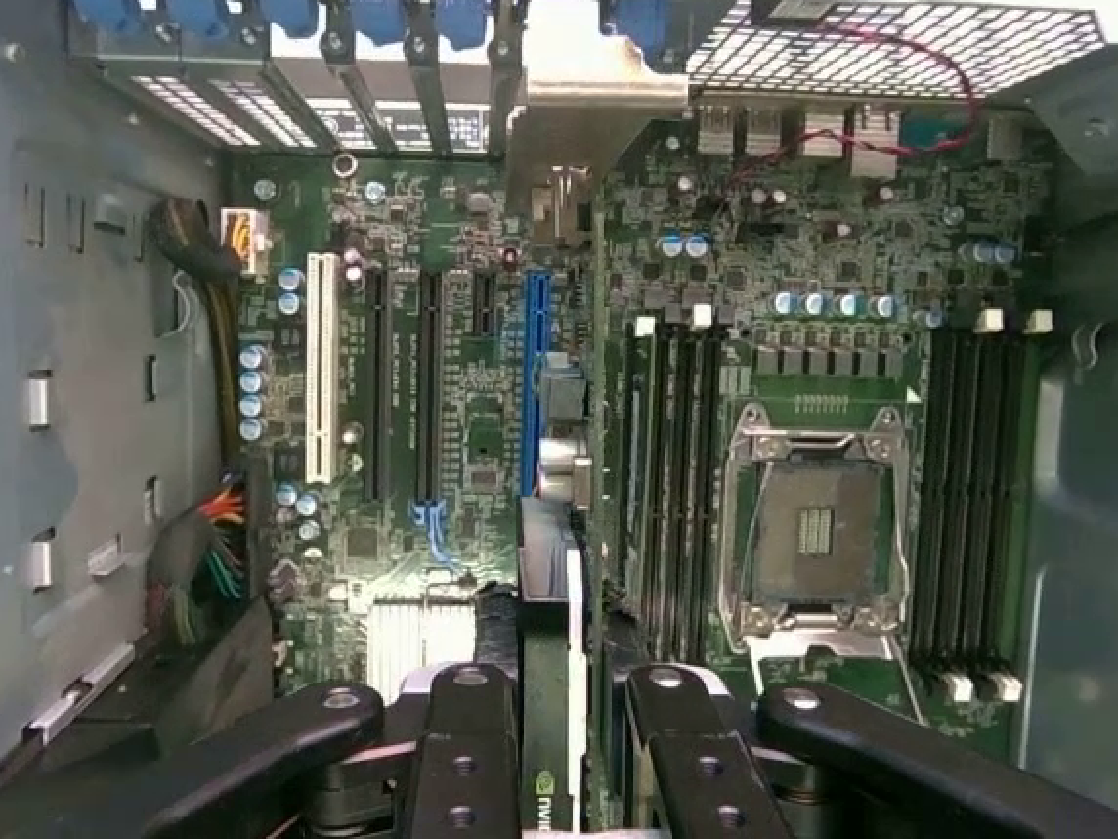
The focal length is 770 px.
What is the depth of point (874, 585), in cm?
31.3
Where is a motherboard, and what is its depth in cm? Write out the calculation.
Location: (796, 360)
Endpoints: (240, 387), (1026, 450)
Size in pixels = √((1026 - 240)² + (450 - 387)²) = 789 px
Physical size ≈ 31.4 cm
Distance from the camera = focal length · physical size / size in pixels = 770 · 31.4 / 789 = 30.6 cm
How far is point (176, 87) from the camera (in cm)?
20.6
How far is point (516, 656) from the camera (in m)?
0.127
